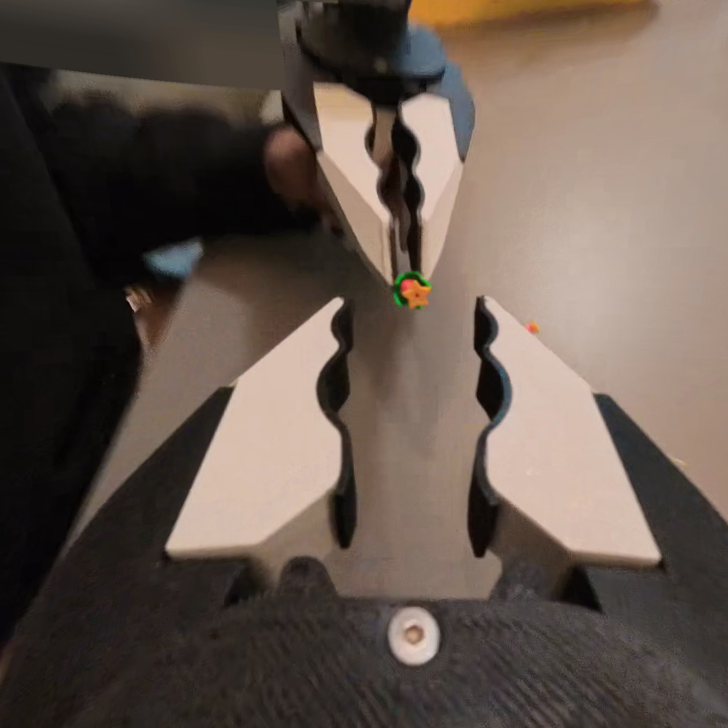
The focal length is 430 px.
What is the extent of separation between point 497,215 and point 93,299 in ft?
0.941

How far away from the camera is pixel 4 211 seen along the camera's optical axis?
0.256 metres

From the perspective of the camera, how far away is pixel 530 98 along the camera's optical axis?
0.365m

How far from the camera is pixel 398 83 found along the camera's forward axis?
0.649ft

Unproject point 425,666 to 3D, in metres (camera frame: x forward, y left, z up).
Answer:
(0.049, -0.007, -0.033)

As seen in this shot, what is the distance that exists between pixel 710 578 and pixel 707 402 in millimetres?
228

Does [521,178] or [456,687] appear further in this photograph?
[521,178]

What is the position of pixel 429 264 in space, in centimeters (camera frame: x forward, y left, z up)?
(16.6, -2.7, 4.0)

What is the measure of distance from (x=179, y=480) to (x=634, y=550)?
0.072 metres

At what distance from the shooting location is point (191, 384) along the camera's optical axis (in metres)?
0.295

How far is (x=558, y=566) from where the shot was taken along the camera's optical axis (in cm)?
6.3

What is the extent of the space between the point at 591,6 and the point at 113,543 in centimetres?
61.0

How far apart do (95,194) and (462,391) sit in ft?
0.955

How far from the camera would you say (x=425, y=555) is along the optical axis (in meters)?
0.225

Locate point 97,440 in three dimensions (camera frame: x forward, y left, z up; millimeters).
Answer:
(292, 159, -44)

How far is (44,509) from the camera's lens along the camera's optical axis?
0.882 ft

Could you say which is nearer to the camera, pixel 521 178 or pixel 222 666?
pixel 222 666

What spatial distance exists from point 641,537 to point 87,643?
7.5 cm

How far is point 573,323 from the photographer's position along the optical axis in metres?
0.263

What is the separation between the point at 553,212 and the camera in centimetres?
30.5
